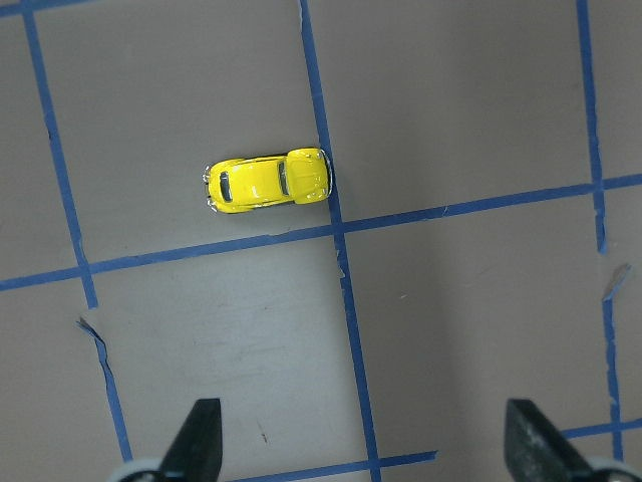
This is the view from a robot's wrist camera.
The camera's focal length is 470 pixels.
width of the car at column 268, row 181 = 4.1 cm
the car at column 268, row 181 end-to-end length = 11.0 cm
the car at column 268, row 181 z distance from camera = 39.0 cm
